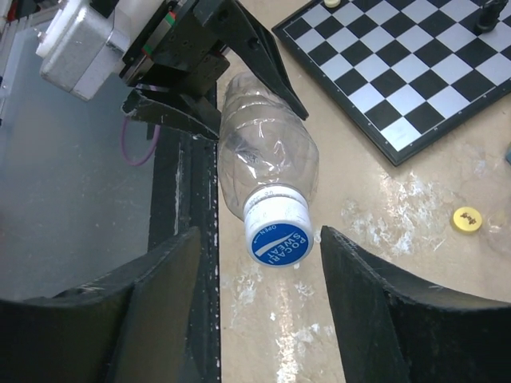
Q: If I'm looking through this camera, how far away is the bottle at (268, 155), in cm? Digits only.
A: 15.9
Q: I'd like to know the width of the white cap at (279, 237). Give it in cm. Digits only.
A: 2.8
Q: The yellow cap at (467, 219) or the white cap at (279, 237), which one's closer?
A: white cap
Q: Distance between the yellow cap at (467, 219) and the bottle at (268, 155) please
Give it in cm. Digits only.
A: 30.5
